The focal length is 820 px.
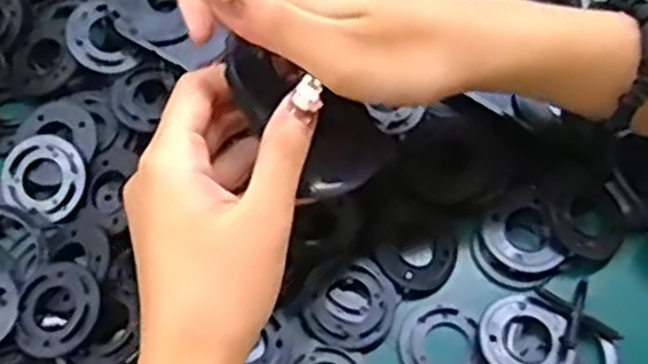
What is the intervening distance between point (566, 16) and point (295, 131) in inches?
4.95

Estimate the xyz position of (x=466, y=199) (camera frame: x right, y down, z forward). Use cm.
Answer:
(7.0, 0.9, 40.8)

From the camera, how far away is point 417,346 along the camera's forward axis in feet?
1.274

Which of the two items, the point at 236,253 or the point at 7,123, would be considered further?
the point at 7,123

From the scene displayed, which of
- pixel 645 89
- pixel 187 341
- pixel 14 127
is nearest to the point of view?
pixel 187 341

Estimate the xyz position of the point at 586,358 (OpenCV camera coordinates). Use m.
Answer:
(0.123, 0.083, 0.388)

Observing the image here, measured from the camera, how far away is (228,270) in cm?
30.3

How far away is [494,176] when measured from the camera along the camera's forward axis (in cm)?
41.2

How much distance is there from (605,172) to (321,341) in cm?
16.7

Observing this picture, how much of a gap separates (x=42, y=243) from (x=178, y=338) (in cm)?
12.8

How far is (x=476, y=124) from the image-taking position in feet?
1.368

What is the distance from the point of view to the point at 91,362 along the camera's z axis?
0.365 m

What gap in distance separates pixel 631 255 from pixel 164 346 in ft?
0.795

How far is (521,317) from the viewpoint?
1.274ft

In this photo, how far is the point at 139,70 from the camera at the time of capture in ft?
1.406

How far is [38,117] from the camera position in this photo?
0.419m

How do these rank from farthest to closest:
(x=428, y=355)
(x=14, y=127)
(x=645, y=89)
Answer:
(x=14, y=127), (x=428, y=355), (x=645, y=89)

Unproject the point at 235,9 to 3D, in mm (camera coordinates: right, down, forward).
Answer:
(-33, -64, 303)

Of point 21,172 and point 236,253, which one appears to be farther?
point 21,172

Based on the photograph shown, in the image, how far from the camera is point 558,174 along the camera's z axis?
1.382 ft

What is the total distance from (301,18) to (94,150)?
0.154 meters

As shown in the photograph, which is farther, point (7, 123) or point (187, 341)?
point (7, 123)

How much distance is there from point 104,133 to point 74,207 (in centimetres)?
4.4
